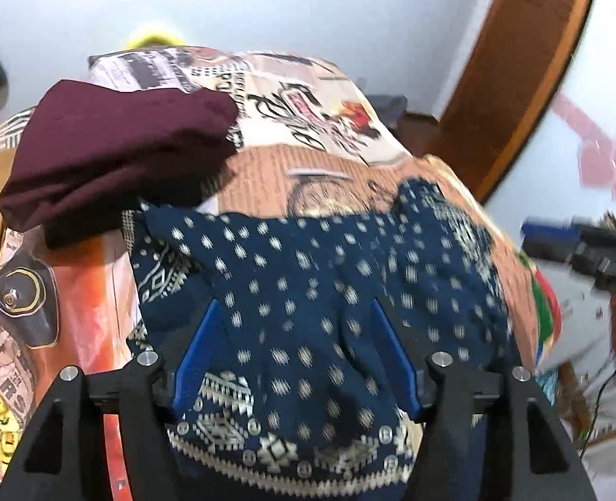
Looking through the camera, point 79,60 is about 796mm away.
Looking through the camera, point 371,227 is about 352mm away.
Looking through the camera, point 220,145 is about 294mm away.
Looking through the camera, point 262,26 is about 1100mm away.
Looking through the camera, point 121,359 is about 235mm away.
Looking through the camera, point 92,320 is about 235mm away.
